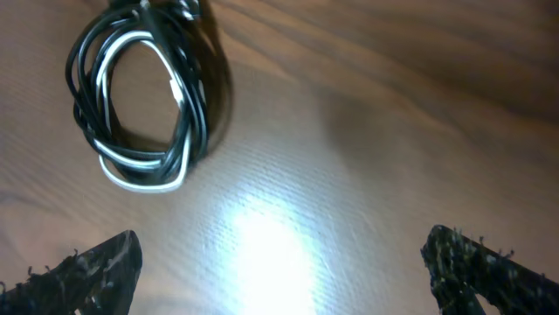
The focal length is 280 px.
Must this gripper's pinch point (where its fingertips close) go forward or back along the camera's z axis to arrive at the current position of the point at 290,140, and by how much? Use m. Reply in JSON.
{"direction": "forward", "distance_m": 0.095}

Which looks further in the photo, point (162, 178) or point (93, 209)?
point (93, 209)

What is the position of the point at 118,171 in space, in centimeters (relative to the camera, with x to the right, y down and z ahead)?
(-13.1, 1.3, 23.3)

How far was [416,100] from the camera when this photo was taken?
0.542 ft

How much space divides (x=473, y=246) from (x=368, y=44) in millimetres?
132

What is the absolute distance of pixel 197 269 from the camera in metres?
0.22

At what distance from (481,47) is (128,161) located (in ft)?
0.80

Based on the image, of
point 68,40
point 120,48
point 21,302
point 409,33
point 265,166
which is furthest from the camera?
point 68,40

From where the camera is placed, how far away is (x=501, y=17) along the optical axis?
0.491 ft

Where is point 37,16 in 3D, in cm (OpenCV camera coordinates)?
(-21.4, -12.5, 25.2)

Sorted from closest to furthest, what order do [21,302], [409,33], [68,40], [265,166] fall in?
[21,302], [409,33], [265,166], [68,40]

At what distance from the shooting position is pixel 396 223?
174 mm

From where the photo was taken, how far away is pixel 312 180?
188 millimetres

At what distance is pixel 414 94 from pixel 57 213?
1.038 feet

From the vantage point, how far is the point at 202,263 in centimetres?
21.9

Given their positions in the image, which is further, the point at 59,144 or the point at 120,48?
the point at 59,144

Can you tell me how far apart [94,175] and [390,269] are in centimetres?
24.6

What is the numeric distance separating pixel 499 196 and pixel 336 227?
93mm

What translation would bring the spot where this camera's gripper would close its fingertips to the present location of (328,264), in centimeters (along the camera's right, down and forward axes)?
(3.5, 3.7, 9.4)

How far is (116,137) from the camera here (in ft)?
0.77

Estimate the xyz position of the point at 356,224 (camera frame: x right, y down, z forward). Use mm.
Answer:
(51, 44, 181)

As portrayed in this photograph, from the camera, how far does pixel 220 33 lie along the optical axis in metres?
0.20

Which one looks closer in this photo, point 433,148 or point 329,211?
point 433,148

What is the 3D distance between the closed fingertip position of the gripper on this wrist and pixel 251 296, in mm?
133

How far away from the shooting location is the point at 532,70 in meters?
0.15

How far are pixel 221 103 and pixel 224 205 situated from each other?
2.90 inches

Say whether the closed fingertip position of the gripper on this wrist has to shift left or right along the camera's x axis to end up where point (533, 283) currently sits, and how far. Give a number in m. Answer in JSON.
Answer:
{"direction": "right", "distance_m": 0.055}
